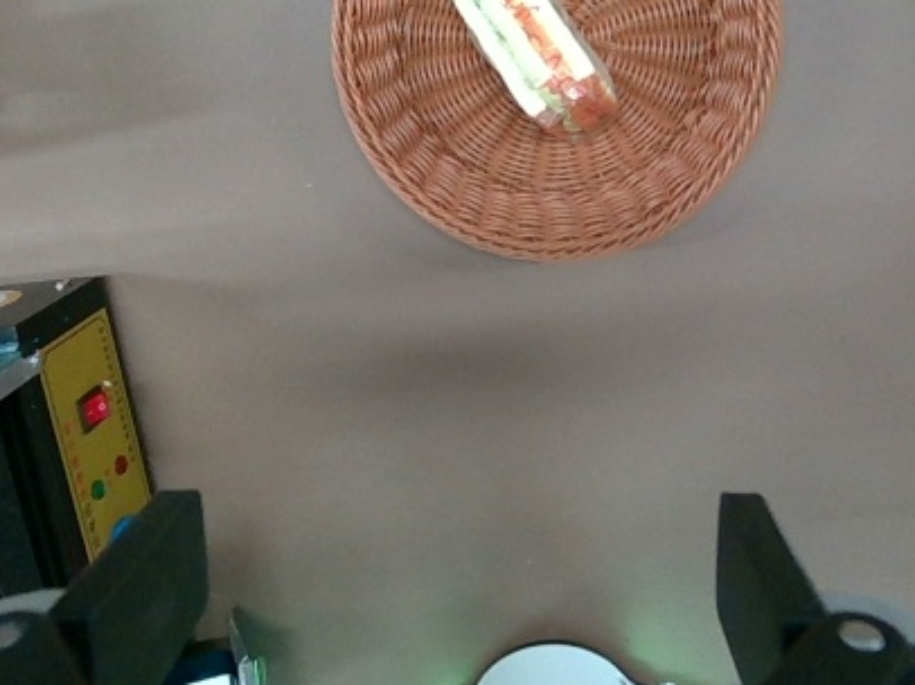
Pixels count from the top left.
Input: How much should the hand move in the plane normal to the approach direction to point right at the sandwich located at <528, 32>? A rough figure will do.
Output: right: 1 cm, up: 11 cm
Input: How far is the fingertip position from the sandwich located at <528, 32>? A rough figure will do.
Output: roughly 40 cm
